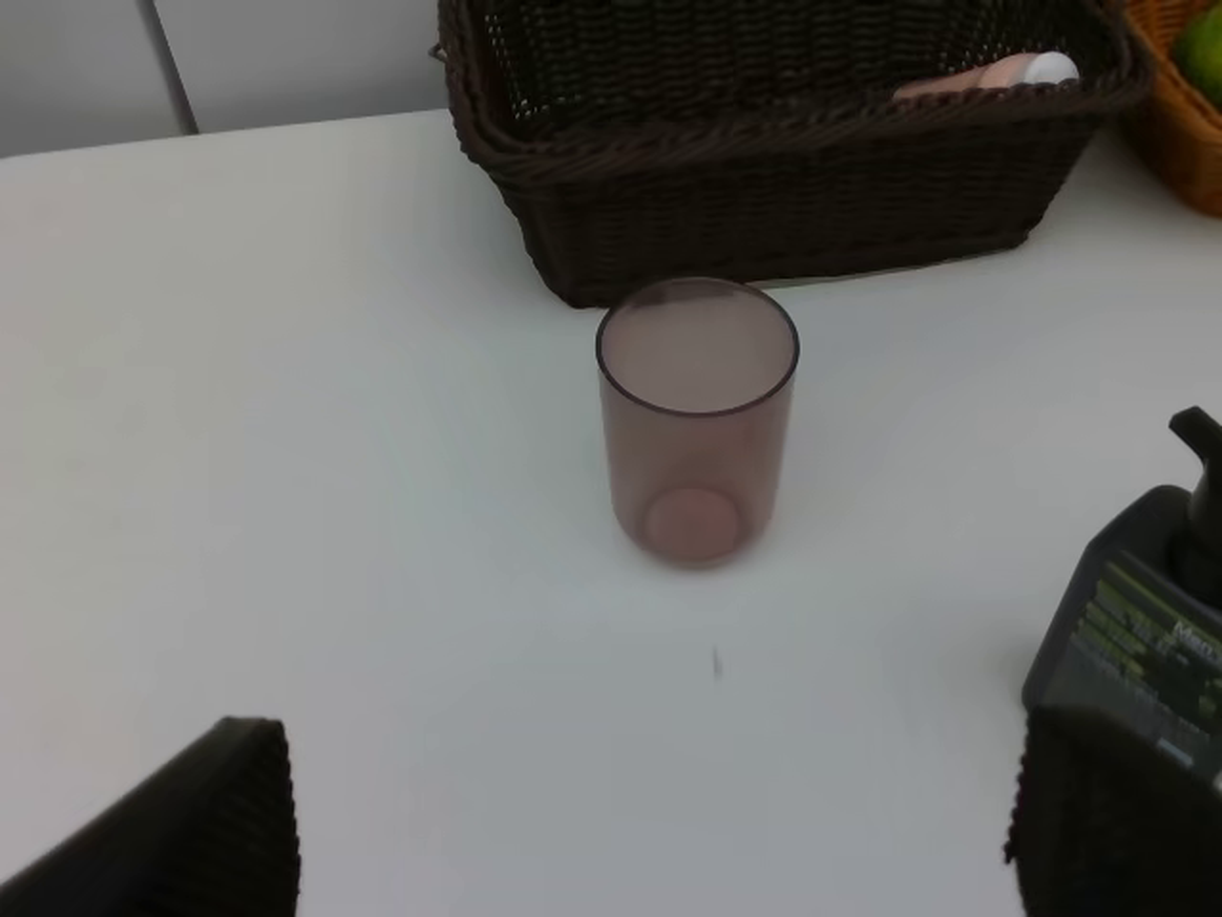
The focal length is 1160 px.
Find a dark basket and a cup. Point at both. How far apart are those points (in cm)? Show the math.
Dark basket: pixel (659, 138), depth ≈ 46.7 cm
Cup: pixel (697, 354), depth ≈ 42.9 cm
Gap in the image plane ≈ 9.0 cm
Depth gap = 46.7 − 42.9 = 3.8 cm
Straight-line distance = √(gap in the image plane² + depth gap²) = √(9.0² + 3.8²) = 9.8 cm
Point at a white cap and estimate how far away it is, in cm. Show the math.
Pixel: (1051, 67)
Opposite edges: (1028, 67), (1075, 67)
Size in pixels = 1075 − 1028 = 47 px
True size ≈ 2.0 cm
Depth = focal length × true size ÷ size in pixels = 1160 × 2.0 ÷ 47 = 49.4 cm
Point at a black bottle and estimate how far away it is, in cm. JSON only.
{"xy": [1131, 650], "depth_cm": 34.8}
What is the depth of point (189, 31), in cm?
66.2
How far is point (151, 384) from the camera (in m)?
0.534
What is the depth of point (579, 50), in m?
0.630
